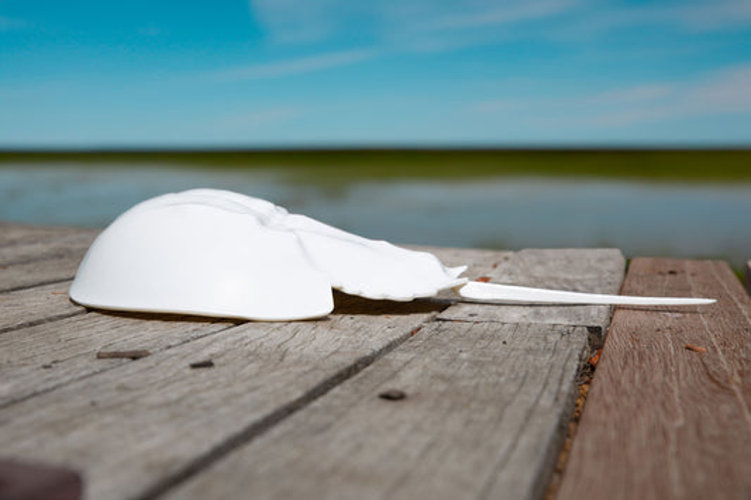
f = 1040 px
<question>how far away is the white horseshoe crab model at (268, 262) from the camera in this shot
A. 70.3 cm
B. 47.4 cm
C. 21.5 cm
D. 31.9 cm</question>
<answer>A</answer>
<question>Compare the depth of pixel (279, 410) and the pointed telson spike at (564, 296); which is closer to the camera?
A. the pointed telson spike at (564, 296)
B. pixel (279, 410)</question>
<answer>B</answer>
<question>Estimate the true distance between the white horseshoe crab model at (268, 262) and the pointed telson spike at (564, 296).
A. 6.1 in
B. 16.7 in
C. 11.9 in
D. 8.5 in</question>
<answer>D</answer>
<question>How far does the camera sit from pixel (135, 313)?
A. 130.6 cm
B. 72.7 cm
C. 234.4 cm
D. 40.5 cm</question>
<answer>B</answer>
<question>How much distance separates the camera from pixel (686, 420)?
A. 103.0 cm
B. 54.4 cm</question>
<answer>B</answer>
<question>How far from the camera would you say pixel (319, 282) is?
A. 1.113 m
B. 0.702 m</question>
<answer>B</answer>
